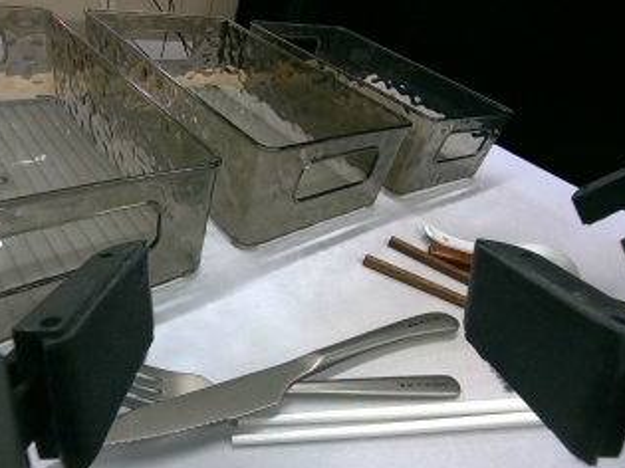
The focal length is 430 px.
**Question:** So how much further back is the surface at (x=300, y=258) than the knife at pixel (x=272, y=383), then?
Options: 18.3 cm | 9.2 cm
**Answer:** 9.2 cm

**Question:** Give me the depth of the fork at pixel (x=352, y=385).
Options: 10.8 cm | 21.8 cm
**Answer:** 21.8 cm

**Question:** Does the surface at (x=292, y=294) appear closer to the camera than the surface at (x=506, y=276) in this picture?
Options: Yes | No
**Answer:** No

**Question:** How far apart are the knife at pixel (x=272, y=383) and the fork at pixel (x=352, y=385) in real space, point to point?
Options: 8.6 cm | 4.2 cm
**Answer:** 4.2 cm

